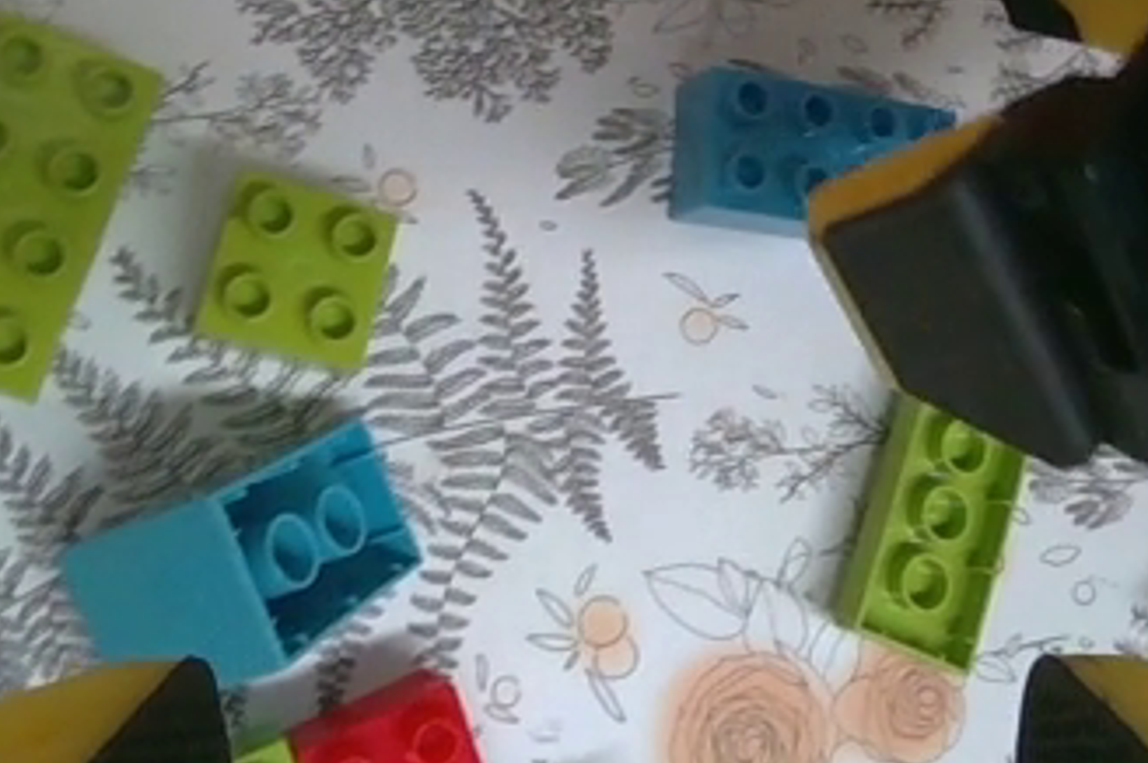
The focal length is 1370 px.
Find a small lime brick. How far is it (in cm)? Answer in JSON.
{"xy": [299, 264], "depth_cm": 25.4}
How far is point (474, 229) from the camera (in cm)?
28.8
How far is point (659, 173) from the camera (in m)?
0.31
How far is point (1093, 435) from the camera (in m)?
0.22
